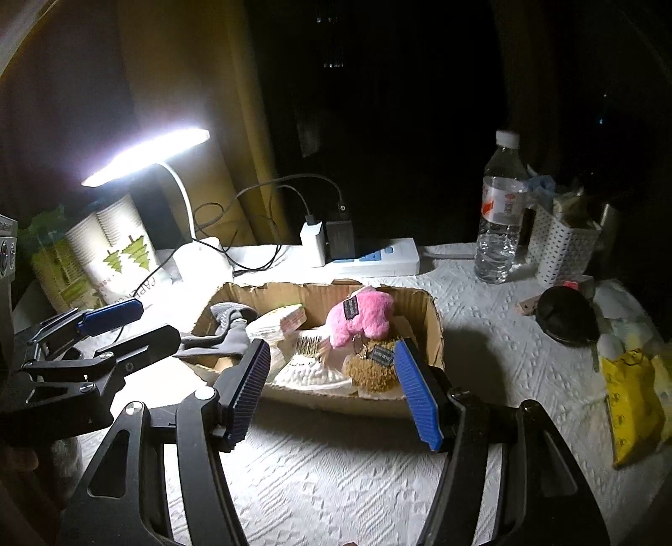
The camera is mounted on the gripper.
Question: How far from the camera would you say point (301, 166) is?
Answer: ~57.5 centimeters

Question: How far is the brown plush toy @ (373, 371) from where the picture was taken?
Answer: ~22.5 centimeters

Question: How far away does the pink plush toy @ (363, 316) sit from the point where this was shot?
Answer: ~25.0 centimeters

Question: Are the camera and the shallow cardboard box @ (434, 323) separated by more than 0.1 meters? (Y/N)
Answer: Y

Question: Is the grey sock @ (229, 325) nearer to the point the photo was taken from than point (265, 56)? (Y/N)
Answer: Y

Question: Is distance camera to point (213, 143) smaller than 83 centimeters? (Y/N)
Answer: Y

